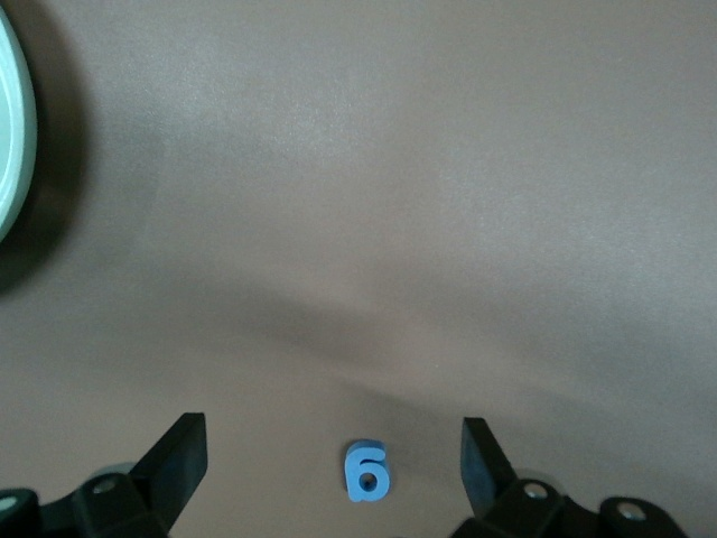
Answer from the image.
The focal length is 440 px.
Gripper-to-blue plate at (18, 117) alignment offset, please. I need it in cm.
left 14.4, then up 12.9
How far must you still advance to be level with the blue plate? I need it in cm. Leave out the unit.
4.0
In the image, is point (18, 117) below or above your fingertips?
above
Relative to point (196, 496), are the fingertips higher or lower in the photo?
higher
